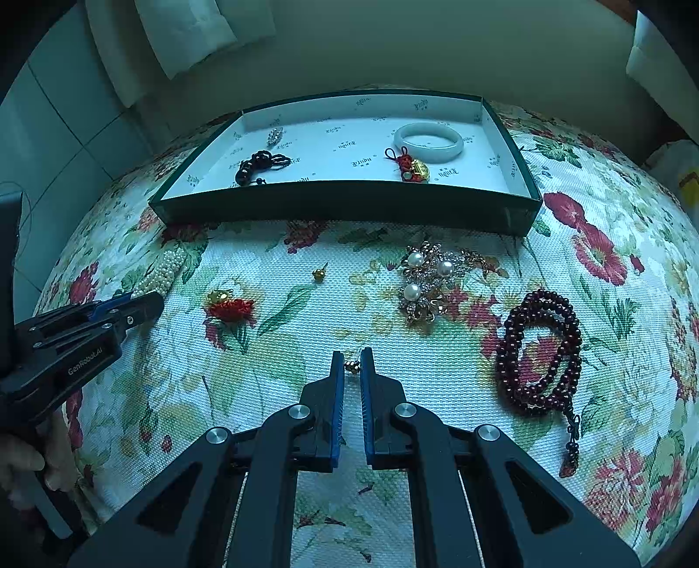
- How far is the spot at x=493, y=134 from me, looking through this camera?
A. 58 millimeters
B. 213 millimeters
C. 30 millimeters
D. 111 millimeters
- B
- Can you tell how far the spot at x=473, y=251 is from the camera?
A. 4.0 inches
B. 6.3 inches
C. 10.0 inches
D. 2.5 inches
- B
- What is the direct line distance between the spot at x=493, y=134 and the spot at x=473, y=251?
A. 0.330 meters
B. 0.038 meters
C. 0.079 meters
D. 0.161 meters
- D
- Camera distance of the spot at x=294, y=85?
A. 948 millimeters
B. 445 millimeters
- B
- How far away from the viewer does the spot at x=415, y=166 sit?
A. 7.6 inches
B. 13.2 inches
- A
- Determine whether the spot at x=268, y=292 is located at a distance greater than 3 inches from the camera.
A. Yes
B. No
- A
